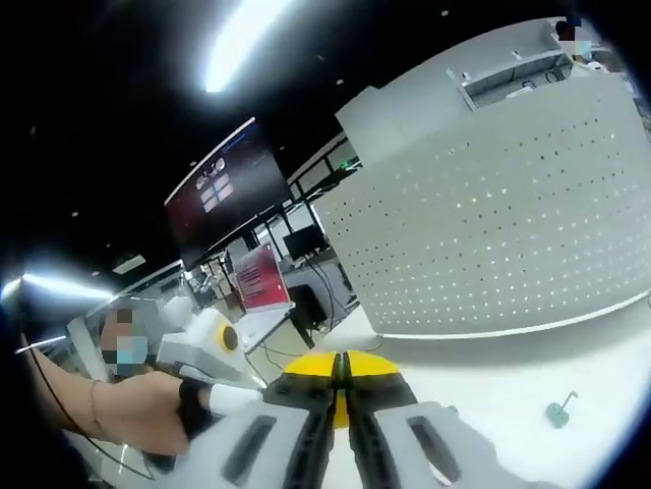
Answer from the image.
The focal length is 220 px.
What's the depth to the spot at x=411, y=292?
(1) 41 centimeters
(2) 137 centimeters
(3) 22 centimeters
(4) 75 centimeters
=> (1) 41 centimeters
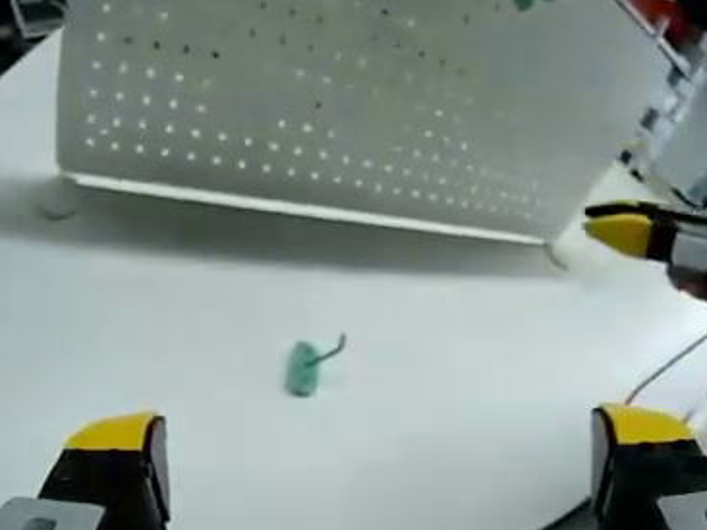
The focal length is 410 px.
What's the depth to the spot at x=91, y=124?
(1) 4 centimeters
(2) 8 centimeters
(3) 30 centimeters
(4) 16 centimeters
=> (3) 30 centimeters
